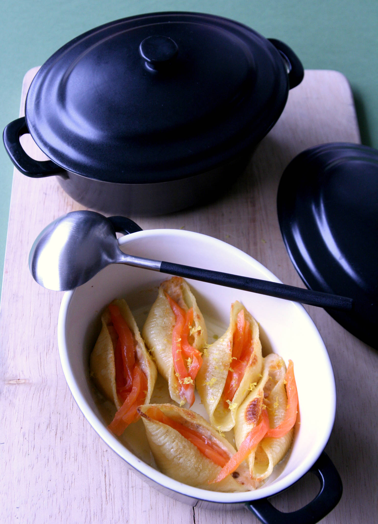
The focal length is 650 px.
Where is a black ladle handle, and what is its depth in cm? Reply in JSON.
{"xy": [261, 286], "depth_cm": 34.6}
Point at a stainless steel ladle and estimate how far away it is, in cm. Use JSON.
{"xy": [99, 250], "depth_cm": 35.6}
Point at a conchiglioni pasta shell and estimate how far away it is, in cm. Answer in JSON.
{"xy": [220, 372], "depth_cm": 36.4}
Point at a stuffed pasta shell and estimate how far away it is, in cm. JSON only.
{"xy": [121, 365], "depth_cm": 37.0}
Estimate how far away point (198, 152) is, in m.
0.371
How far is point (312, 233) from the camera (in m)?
0.417
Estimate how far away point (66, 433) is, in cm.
37.0
